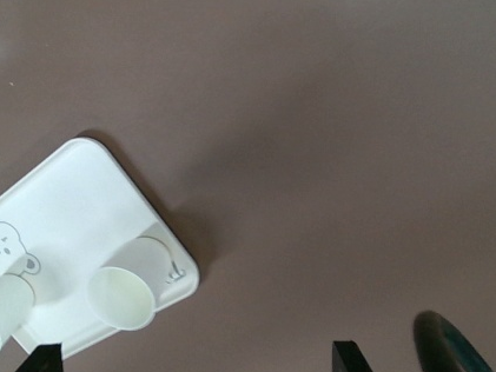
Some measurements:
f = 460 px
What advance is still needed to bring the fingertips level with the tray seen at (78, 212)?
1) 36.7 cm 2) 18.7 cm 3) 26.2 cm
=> 1
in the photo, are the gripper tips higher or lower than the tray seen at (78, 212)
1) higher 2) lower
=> 2
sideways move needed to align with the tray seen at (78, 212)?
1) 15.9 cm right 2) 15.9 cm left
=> 2
